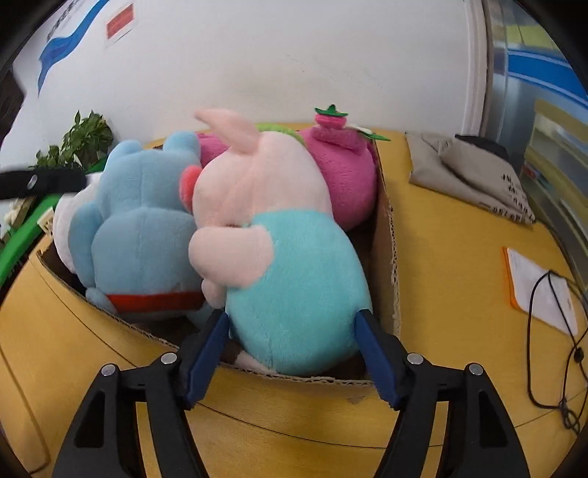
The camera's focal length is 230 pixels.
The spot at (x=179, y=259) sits 14.7 cm from the camera.
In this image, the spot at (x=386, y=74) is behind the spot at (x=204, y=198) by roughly 32.0 cm.
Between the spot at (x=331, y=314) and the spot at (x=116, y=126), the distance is 124.9 cm.
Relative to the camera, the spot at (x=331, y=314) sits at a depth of 10.5 cm.
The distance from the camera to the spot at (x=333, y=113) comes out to 14.7 cm.
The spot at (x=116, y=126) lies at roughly 71.9 cm from the camera.
